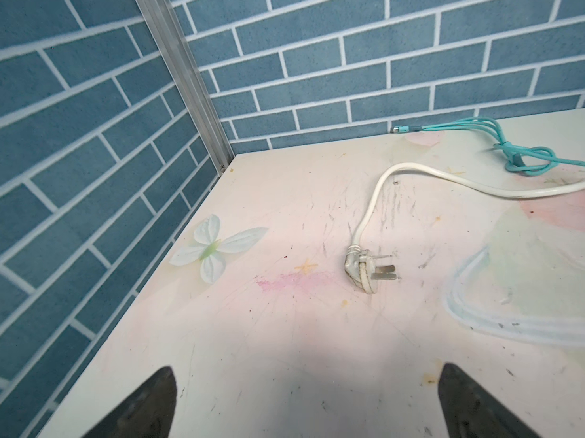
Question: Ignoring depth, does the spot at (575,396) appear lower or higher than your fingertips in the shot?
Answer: lower

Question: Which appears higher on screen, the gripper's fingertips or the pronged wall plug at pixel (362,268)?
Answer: the pronged wall plug at pixel (362,268)

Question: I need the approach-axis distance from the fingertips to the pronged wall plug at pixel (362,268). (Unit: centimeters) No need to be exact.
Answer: 13 centimeters

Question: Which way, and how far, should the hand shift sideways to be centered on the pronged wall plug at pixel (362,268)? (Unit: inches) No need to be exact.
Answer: 2 inches to the right

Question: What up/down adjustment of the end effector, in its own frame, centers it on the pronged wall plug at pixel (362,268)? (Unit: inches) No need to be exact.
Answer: 2 inches down

